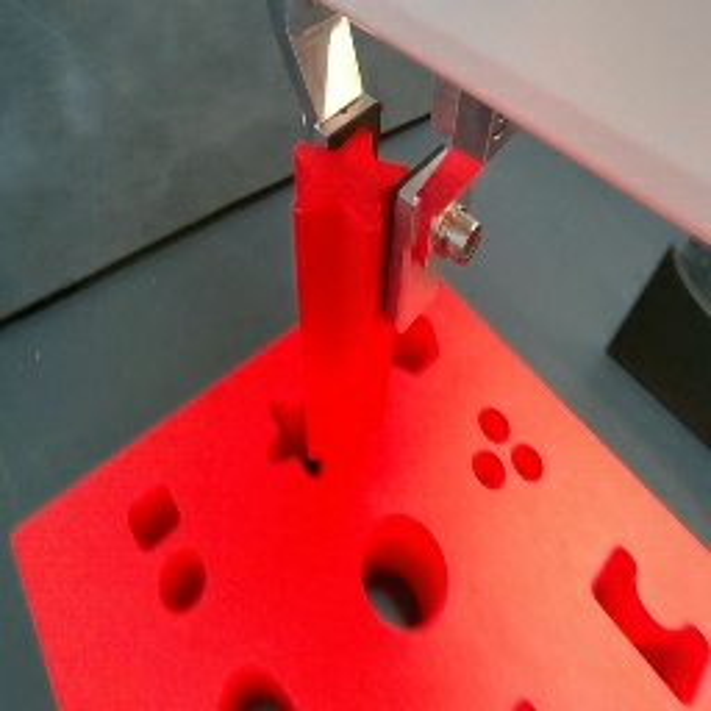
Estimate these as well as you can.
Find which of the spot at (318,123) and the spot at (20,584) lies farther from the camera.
The spot at (20,584)
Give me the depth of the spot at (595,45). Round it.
6 centimetres
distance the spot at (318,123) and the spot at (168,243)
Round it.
25 centimetres
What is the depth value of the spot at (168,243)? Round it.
34 centimetres
